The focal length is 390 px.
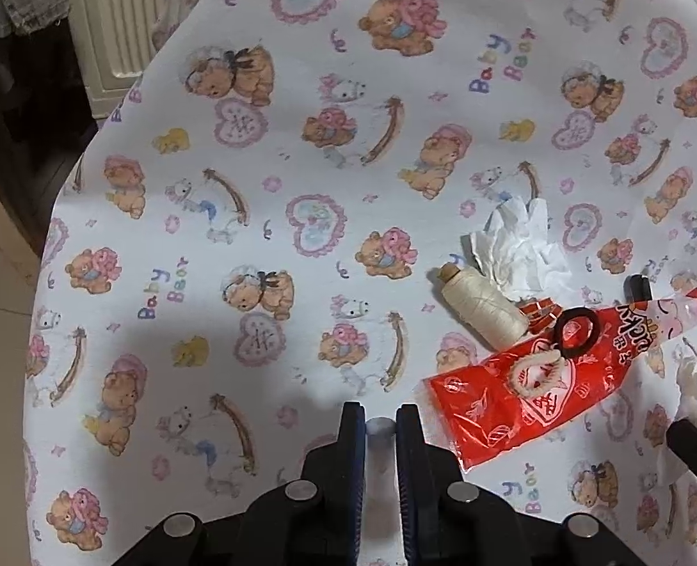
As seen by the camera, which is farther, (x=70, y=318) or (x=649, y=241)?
(x=649, y=241)

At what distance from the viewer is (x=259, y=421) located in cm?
16.5

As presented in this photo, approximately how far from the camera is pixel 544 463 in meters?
0.17

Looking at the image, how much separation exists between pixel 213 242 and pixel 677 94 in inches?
10.69

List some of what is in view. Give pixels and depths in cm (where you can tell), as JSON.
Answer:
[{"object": "red snack wrapper", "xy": [479, 411], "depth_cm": 17.1}, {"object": "cream thread spool", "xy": [483, 302]}, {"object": "crumpled white tissue", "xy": [518, 251], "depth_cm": 20.3}, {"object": "black hair tie", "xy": [576, 331]}, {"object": "bear-print cloth", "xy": [249, 206], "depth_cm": 20.6}]

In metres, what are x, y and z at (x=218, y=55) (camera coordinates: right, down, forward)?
(-0.052, -0.091, 0.132)

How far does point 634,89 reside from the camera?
5.64 inches

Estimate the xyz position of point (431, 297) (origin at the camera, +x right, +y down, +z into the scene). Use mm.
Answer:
(45, 8, 211)

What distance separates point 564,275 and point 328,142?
15.8cm

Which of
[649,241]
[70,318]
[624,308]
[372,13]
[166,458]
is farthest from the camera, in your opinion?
[649,241]

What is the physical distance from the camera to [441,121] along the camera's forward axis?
0.17 m

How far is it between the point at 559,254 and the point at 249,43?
0.20 meters

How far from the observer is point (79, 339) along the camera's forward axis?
0.546 feet

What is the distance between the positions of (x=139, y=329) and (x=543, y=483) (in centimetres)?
21.9

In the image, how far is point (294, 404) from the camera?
0.562ft

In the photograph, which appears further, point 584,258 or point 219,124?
point 584,258

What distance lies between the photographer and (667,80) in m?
0.13

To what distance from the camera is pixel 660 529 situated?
0.15 m
